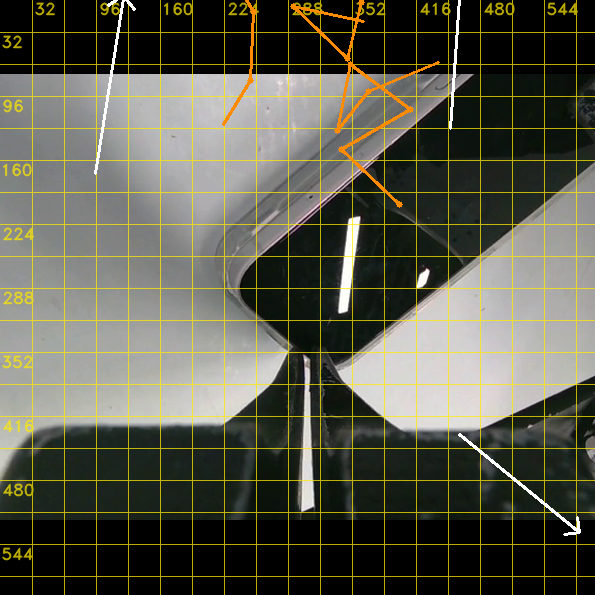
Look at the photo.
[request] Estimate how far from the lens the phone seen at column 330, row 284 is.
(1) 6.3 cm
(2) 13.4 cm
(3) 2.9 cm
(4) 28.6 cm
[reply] 2
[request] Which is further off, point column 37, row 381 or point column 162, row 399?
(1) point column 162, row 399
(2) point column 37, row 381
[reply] 1
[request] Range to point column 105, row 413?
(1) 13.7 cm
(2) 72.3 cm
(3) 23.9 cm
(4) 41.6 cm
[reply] 1
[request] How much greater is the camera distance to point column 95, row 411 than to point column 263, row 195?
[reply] 2.0 cm
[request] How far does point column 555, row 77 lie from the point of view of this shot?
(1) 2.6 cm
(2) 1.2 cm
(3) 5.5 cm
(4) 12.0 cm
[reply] 4
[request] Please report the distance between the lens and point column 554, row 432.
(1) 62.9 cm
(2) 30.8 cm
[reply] 2
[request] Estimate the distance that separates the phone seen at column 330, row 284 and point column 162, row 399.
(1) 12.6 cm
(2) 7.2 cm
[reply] 2
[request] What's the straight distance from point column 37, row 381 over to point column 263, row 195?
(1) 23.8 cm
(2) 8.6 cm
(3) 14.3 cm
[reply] 2
